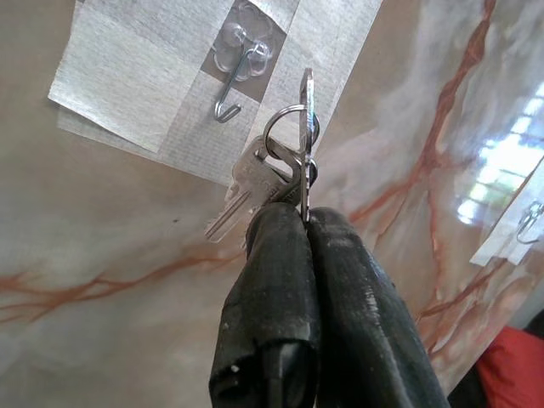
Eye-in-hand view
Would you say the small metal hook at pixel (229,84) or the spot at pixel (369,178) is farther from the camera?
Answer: the spot at pixel (369,178)
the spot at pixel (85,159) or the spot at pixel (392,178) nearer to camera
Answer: the spot at pixel (85,159)
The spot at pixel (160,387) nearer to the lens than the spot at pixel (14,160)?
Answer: no
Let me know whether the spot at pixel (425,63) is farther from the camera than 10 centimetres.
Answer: yes
